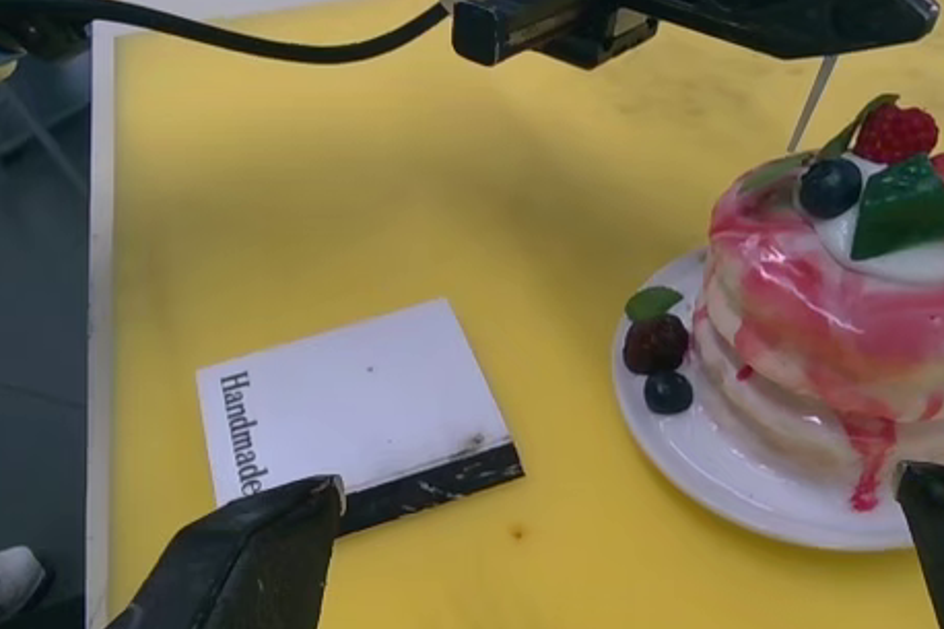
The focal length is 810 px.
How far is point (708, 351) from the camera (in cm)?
22.4
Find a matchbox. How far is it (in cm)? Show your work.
Pixel: (355, 411)
Opposite edges: (210, 469), (489, 388)
Span in pixels = sqrt((489 - 210)^2 + (469 - 388)^2) = 291 px
Real span ≈ 8.5 cm
Distance from the camera = focal length * real span / span in pixels = 810 * 8.5 / 291 = 23.7 cm
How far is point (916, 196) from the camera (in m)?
0.179
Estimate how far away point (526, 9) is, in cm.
18.3
